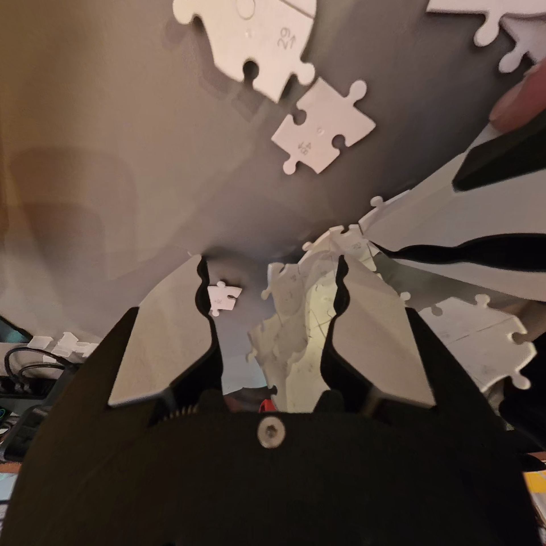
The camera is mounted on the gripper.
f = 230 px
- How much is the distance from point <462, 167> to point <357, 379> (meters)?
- 0.064 metres
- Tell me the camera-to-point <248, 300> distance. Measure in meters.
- 0.175 metres
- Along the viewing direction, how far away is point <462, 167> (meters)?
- 0.061 metres
